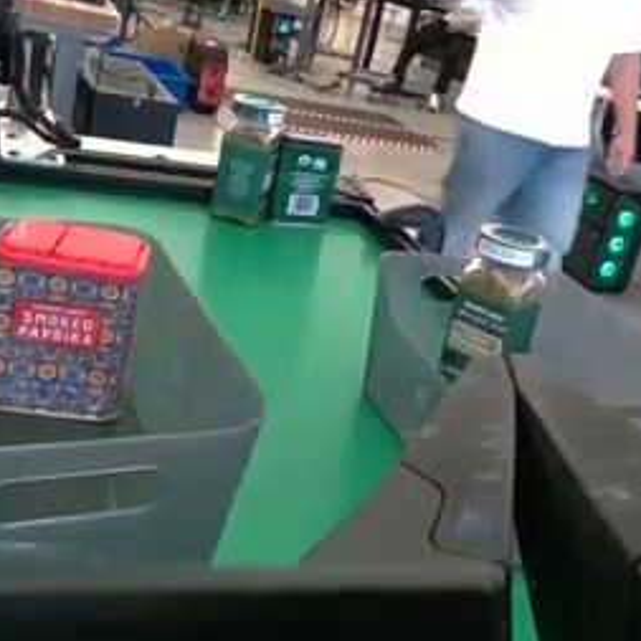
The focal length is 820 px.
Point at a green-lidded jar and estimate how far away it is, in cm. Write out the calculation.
Location: (497, 302)
Edge pixels: (458, 296), (536, 316)
Apparent size = √((536 - 458)² + (316 - 296)²) = 81 px
Physical size ≈ 4.9 cm
Distance = focal length · physical size / apparent size = 820 · 4.9 / 81 = 49.6 cm
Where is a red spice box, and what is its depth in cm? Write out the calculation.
Location: (69, 267)
Edge pixels: (49, 416), (75, 225)
Apparent size = √((75 - 49)² + (416 - 225)²) = 193 px
Physical size ≈ 9.1 cm
Distance = focal length · physical size / apparent size = 820 · 9.1 / 193 = 38.7 cm
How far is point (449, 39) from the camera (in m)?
4.60
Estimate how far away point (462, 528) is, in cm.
6.3
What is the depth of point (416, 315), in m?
0.51
